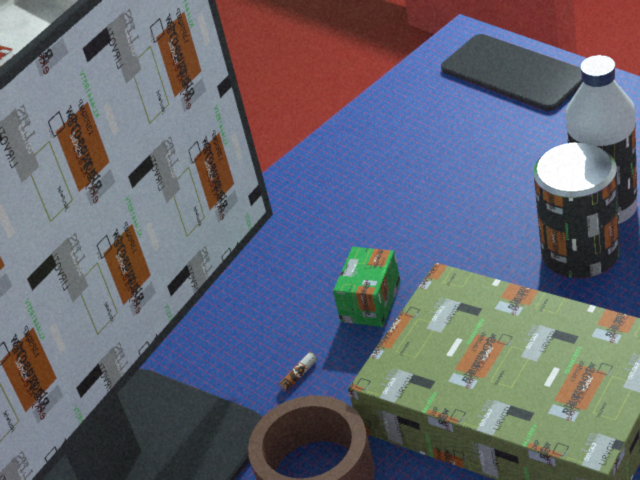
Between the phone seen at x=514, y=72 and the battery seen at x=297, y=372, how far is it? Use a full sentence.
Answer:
The segment joining the battery seen at x=297, y=372 and the phone seen at x=514, y=72 has a length of 1.6ft.
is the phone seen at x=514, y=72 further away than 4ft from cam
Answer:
yep
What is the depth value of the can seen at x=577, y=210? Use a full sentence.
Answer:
Seen from the camera, the can seen at x=577, y=210 lies at a depth of 4.0ft.
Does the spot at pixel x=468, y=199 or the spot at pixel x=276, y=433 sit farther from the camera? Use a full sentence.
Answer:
Of the spot at pixel x=468, y=199 and the spot at pixel x=276, y=433, the more remote from the camera is the spot at pixel x=468, y=199.
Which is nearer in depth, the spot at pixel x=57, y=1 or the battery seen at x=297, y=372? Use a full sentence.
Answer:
Between the spot at pixel x=57, y=1 and the battery seen at x=297, y=372, the one that comes first in depth is the battery seen at x=297, y=372.
